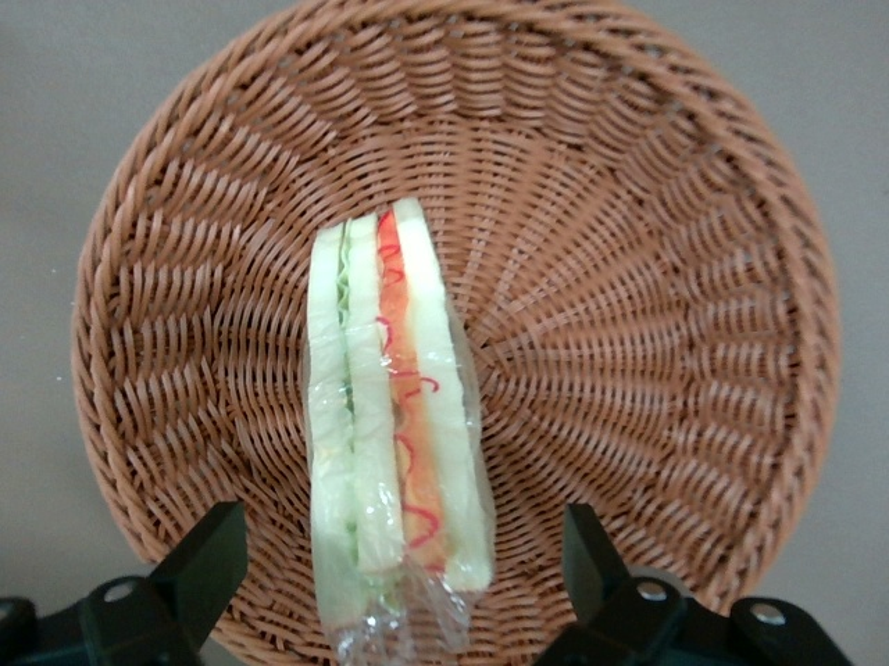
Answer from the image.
Operator: lateral/vertical alignment correction for the triangular white-bread sandwich at <467, 507>
Measure in metres. Use signs: + is right and down.
Robot: [+0.017, -0.008]
Operator: What forward distance along the gripper's pointing direction separates the fingertips from the basket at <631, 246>? Measure in metres.
Robot: 0.086
Operator: how much do we shift the wrist sideways to center the fingers on the basket
Measure in metres. Count right as positive.
Robot: +0.093
